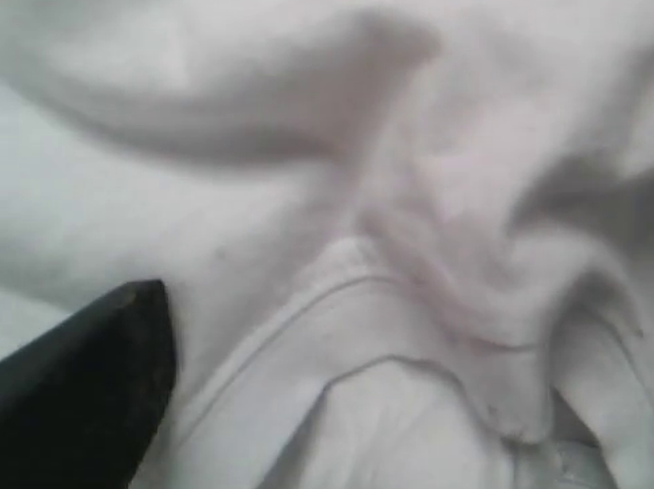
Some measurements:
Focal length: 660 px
Relative to the gripper, the white T-shirt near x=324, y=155 is on the left.
The gripper's remaining advance to be level with the white T-shirt is 14 mm.
